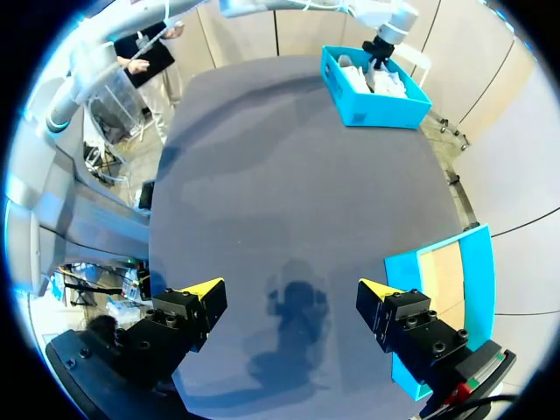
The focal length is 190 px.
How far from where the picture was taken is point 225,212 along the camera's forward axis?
0.448 metres

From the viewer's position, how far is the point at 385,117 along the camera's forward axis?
47.3cm

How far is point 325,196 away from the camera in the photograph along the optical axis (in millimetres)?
454

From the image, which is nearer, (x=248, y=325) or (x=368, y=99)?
(x=248, y=325)

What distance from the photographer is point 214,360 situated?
1.100 ft

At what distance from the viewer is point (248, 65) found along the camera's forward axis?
2.191 feet

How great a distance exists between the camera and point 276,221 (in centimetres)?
43.8

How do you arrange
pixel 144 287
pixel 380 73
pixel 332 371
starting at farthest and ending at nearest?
pixel 144 287 → pixel 380 73 → pixel 332 371

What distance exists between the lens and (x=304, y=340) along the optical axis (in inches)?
13.98

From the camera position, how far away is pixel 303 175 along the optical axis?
472mm

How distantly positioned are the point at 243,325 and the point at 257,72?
94.5 cm

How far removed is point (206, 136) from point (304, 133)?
1.047ft

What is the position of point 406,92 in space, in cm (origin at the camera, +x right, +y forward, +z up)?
(44.0, 49.0, 47.5)

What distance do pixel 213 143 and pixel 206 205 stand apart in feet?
0.683

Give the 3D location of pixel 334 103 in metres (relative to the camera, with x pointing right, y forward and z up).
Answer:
(0.149, 0.554, 0.395)

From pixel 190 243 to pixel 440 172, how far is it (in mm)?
810

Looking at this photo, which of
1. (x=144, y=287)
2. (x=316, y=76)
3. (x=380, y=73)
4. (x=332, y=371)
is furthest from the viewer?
(x=144, y=287)

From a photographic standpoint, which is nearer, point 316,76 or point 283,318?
point 283,318

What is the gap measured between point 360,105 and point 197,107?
0.613 metres

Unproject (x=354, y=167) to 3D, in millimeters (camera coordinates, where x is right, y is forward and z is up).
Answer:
(172, 476, 131)

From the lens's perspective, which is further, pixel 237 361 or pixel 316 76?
pixel 316 76

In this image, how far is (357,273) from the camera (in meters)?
0.398

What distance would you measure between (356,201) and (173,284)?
1.745ft
